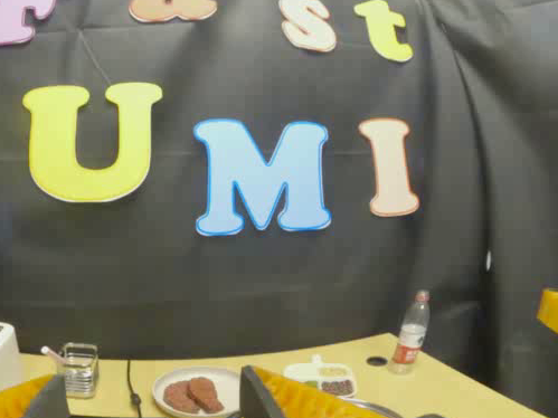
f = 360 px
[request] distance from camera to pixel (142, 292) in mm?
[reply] 851 millimetres
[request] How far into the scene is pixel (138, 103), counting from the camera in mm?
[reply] 826 millimetres
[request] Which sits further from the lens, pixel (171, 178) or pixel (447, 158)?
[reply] Pixel (447, 158)
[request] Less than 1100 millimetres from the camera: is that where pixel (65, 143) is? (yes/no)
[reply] Yes
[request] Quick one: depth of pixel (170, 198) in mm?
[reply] 876 millimetres
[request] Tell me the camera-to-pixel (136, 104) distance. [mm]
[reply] 825 millimetres
